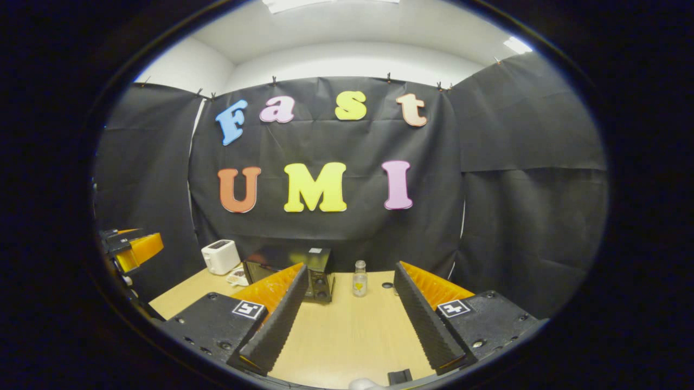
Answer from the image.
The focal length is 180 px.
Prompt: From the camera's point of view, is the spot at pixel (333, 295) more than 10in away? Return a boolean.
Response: True

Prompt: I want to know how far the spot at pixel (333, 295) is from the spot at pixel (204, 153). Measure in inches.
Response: About 47.3in

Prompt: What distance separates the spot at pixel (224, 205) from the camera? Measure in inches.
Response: About 35.8in

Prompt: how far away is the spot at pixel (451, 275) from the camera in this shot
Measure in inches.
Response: About 36.1in

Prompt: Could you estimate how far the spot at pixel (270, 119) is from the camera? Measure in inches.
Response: About 38.3in

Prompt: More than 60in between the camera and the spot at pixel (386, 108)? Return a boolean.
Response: False

